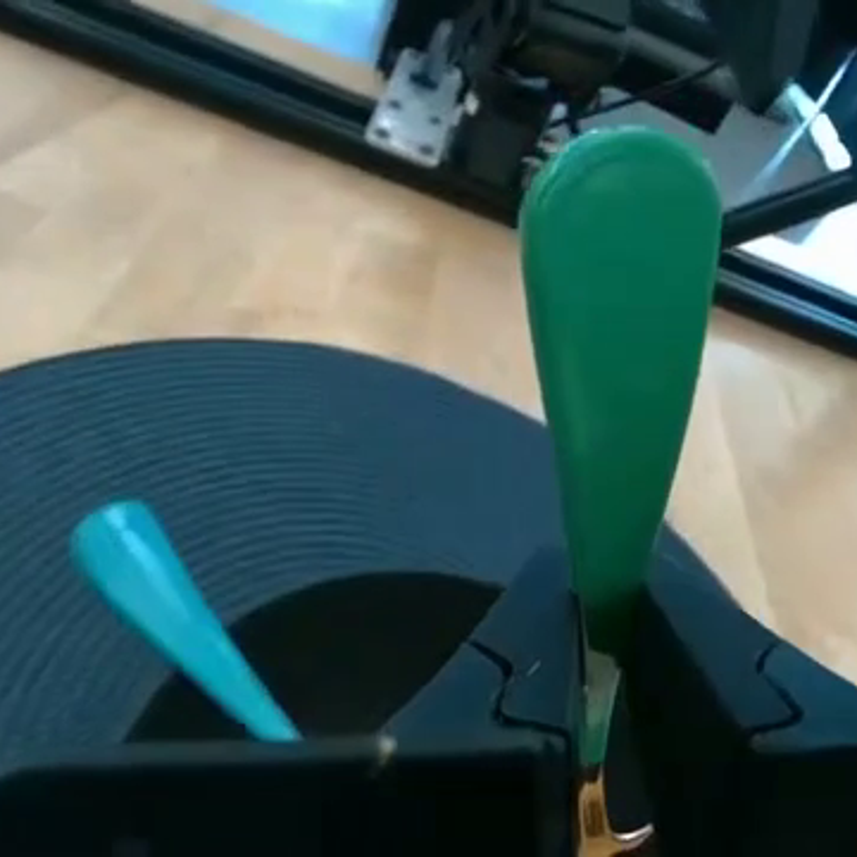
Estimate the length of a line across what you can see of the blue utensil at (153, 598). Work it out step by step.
Actual size ≈ 5.1 cm
Endpoints: (97, 512), (231, 715)
Apparent size = √((231 − 97)² + (715 − 512)²) = 243 px
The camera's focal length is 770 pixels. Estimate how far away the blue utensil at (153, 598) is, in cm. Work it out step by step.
Distance = focal length × actual size ÷ apparent size = 770 × 5.1 ÷ 243 = 16.2 cm
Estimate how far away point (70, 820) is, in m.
0.04
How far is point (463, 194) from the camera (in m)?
0.52
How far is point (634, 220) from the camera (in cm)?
6.4
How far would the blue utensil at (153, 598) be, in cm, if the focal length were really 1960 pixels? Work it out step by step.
Distance = focal length × actual size ÷ apparent size = 1960 × 5.1 ÷ 243 = 41.1 cm
